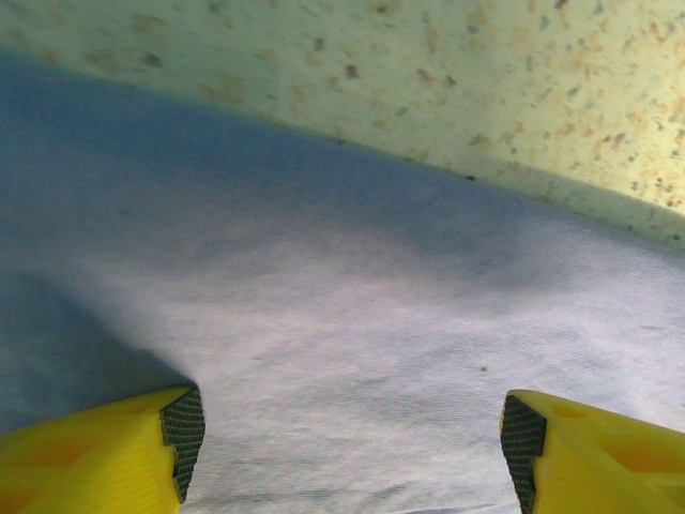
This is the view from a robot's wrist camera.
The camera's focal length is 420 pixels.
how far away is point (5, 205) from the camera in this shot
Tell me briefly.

Somewhere near 66 millimeters.

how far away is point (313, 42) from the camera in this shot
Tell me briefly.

Somewhere near 70 millimeters.

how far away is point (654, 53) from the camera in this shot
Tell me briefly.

Somewhere near 93 millimeters.

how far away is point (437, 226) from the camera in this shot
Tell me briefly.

Somewhere near 93 millimeters.

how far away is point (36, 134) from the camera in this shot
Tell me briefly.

Somewhere near 63 millimeters.

